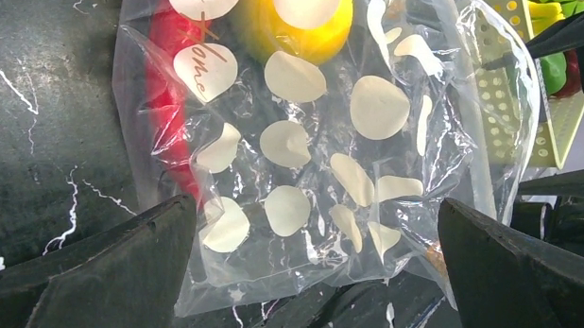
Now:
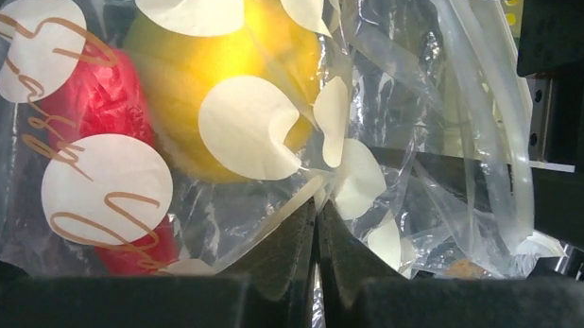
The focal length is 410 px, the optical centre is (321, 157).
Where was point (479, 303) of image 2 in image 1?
on the gripper
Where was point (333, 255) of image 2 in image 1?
on the gripper
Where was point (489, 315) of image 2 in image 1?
on the gripper
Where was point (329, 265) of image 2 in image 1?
on the gripper
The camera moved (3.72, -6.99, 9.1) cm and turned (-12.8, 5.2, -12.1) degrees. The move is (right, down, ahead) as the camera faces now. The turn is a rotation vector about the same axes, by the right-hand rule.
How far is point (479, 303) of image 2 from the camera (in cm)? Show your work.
Same point in image 1: it moves with the camera, so can't triangulate
Depth ≈ 3.2 cm
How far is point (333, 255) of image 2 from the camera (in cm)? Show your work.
Same point in image 1: it moves with the camera, so can't triangulate
Depth ≈ 8.9 cm
